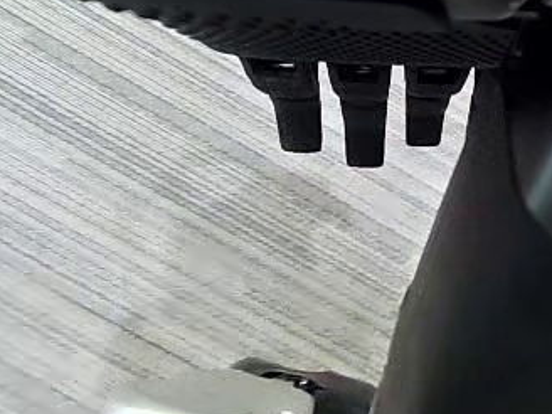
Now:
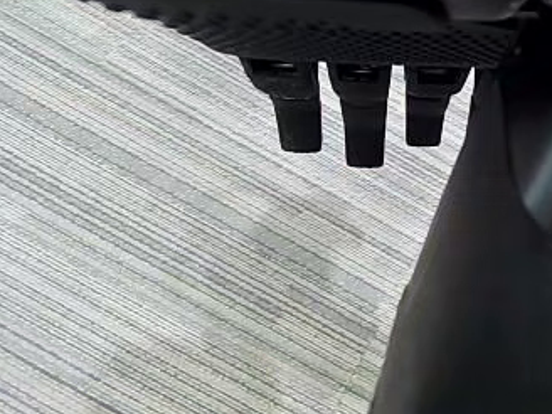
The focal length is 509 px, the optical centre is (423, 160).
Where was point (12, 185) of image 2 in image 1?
[49, 130]
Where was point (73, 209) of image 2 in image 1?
[111, 154]
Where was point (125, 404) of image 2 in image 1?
[171, 343]
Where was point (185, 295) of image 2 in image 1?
[225, 241]
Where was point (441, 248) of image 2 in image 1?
on the gripper
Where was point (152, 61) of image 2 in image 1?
hidden
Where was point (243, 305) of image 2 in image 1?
[281, 252]
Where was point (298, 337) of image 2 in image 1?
[334, 284]
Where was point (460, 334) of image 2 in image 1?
on the gripper
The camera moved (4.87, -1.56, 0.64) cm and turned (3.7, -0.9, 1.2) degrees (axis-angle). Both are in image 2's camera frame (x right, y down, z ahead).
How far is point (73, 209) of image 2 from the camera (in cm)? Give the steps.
Same point in image 1: (111, 154)
Lens distortion: small
Without the rotation = (111, 154) rotated by (-3.7, 0.9, -1.2) degrees = (122, 193)
Parallax in x = 122 − 73 = 49 px
Pixels from centre = 122 − 423 = -301 px
Depth = (focal length × move right − pixels from centre × move ahead) / parallax = (509 × 4.87 − (-301) × 0.64) / 49 = (2478.83 − (-192.64)) / 49 = 2671.47 / 49 = 54.5 cm
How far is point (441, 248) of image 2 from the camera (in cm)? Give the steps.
Same point in image 1: it moves with the camera, so can't triangulate
Depth ≈ 8.2 cm
